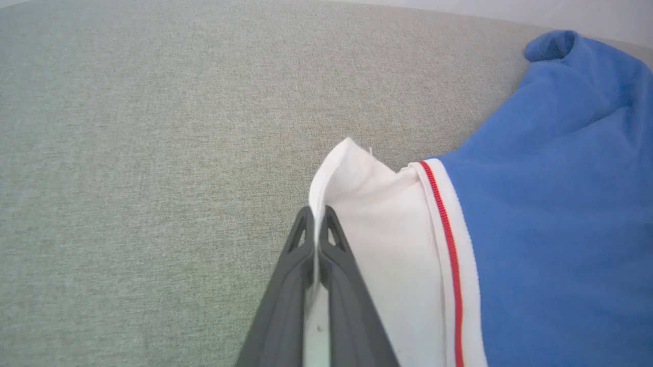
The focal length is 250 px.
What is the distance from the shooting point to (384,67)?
22.1 centimetres

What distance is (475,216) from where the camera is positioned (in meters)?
0.137

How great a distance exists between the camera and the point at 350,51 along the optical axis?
0.229 m

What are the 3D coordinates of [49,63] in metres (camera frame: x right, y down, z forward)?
(-0.218, -0.091, 0.189)

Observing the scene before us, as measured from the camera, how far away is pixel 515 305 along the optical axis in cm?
12.4

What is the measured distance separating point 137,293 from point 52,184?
8.8 cm

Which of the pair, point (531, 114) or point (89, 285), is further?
point (531, 114)

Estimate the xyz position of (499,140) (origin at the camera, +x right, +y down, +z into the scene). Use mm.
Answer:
(118, -25, 167)

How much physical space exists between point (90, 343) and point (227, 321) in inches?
2.47

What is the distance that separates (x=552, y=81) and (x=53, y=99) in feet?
1.233

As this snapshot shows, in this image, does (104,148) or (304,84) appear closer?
(104,148)

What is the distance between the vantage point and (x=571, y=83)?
0.195 meters

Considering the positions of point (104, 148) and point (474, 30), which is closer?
point (104, 148)

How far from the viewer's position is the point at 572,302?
0.128 meters

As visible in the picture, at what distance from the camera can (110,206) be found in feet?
0.453

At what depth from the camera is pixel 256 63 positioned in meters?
0.205

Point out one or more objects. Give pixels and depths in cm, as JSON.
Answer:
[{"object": "white sleeve", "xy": [378, 229], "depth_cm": 12.9}]

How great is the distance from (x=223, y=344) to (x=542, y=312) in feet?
0.522
